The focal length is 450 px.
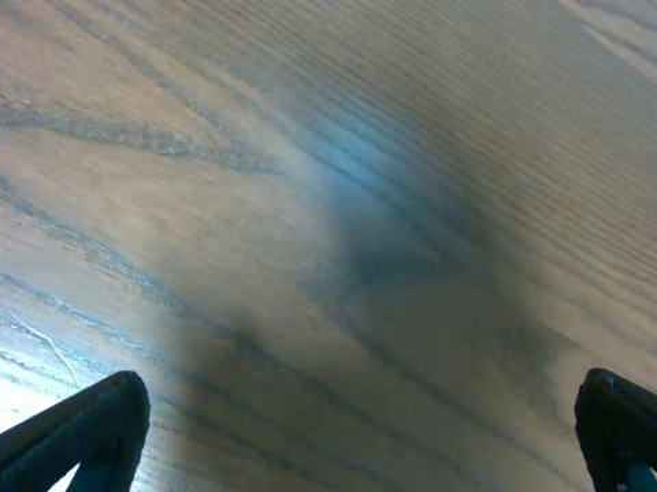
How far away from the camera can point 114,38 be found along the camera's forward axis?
0.17 m

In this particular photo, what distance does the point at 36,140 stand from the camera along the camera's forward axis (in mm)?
158

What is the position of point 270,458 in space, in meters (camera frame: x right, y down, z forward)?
(-0.020, 0.074, 0.156)

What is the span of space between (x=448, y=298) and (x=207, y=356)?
99mm

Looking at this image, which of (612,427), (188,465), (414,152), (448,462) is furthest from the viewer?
(414,152)

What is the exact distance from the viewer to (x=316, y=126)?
18.8 cm

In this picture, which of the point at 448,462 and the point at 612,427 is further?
the point at 448,462

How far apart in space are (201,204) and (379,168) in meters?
0.08

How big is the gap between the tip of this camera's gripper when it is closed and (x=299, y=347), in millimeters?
74

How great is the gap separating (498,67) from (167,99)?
0.16 m

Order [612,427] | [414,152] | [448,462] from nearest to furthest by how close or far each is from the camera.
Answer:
[612,427] < [448,462] < [414,152]

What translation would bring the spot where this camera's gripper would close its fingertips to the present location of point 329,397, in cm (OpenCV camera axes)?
(-0.6, 2.2, 7.1)

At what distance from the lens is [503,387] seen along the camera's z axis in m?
0.18

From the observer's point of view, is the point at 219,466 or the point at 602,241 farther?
the point at 602,241

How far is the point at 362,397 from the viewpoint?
0.17 metres

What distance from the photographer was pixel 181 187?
6.60 inches

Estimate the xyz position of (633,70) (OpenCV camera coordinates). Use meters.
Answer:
(0.185, -0.107, 0.254)

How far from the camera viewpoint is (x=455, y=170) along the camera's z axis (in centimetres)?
20.3

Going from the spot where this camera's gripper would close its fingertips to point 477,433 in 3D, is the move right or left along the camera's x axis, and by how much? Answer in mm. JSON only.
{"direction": "right", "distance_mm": 55}

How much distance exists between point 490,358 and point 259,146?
0.432ft

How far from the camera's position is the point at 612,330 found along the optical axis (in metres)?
0.21

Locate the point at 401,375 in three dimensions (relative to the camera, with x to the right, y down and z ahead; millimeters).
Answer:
(29, 51, 175)

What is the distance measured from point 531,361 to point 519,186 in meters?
0.08

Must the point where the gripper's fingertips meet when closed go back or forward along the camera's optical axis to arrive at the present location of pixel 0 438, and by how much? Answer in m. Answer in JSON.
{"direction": "back", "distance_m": 0.025}

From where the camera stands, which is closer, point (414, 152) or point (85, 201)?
point (85, 201)

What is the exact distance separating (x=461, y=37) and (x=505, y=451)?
197mm

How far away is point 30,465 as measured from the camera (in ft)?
0.23
